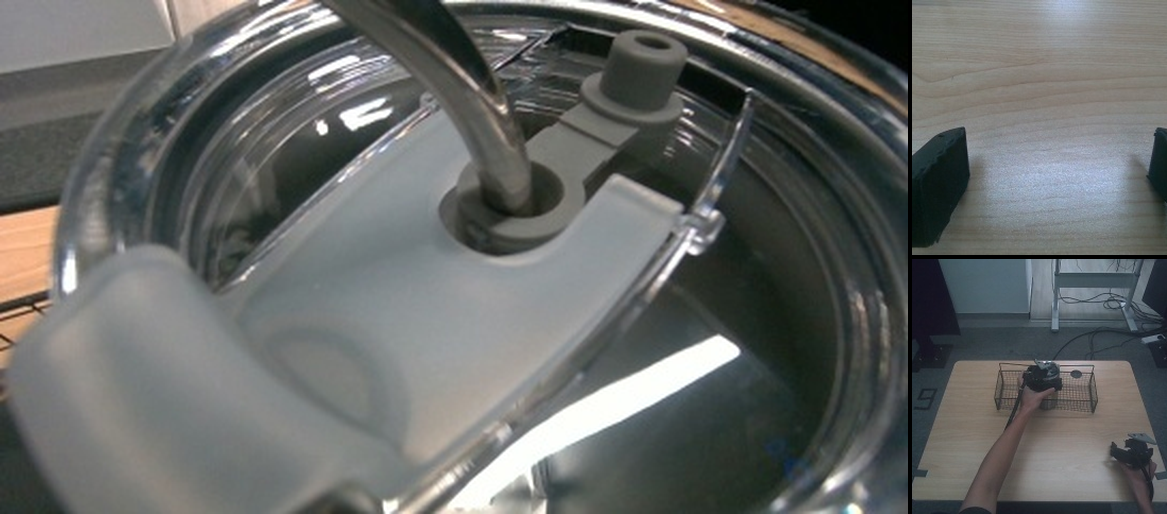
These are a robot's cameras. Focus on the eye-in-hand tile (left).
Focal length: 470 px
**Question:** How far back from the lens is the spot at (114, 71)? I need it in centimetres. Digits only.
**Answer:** 131.5

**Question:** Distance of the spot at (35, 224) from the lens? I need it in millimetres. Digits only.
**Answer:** 248

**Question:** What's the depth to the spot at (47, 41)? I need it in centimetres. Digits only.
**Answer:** 123.4

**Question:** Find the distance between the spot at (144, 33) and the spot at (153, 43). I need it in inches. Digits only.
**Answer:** 1.3

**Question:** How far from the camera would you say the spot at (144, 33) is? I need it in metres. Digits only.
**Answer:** 1.313

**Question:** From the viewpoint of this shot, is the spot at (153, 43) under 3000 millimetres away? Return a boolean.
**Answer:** true

